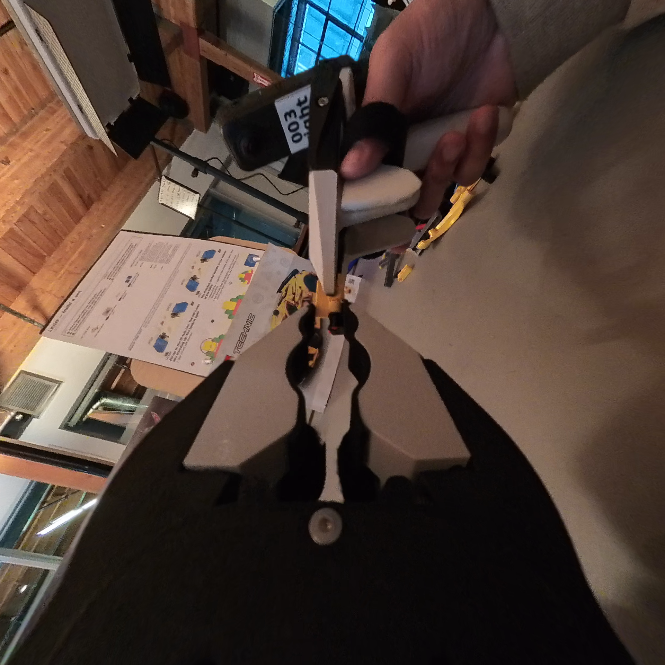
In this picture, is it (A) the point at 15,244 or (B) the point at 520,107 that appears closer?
(B) the point at 520,107

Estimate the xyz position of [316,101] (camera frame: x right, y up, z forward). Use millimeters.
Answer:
(-8, 123, 149)

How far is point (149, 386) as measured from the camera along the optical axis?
0.48 metres

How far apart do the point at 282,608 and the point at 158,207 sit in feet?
16.36

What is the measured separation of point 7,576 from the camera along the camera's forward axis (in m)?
2.73

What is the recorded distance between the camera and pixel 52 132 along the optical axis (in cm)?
255.7

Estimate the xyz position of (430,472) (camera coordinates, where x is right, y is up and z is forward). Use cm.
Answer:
(2.2, -3.2, 6.3)

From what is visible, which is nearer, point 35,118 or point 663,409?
point 663,409

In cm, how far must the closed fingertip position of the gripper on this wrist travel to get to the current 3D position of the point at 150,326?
51.1

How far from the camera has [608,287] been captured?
12.9cm

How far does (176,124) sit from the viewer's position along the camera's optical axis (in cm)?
428.5

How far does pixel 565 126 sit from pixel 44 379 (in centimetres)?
440.1

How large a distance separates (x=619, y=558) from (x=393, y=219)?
0.18 metres

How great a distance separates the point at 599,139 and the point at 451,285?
0.404 ft

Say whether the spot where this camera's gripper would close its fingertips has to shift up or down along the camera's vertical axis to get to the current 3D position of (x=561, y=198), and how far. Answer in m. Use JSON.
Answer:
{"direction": "up", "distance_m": 0.068}

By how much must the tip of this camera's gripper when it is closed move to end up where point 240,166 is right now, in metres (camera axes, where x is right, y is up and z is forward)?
(-0.075, 0.120, 0.074)

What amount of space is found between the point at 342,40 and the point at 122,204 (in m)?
4.63

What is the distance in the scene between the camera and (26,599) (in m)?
2.75

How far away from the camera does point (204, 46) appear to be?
11.454 feet

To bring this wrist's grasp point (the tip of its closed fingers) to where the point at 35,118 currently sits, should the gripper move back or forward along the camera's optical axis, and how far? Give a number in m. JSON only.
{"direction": "forward", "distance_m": 2.384}

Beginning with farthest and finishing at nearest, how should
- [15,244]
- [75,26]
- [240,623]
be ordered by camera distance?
[15,244] → [75,26] → [240,623]

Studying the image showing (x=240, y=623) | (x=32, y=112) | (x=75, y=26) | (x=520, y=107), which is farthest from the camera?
(x=32, y=112)

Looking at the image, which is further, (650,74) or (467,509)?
(650,74)

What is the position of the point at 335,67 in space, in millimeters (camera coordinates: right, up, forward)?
(2, 158, 166)

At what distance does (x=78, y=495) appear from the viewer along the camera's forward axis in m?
3.77

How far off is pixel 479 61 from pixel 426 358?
196mm

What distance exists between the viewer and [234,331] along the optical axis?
45.4cm
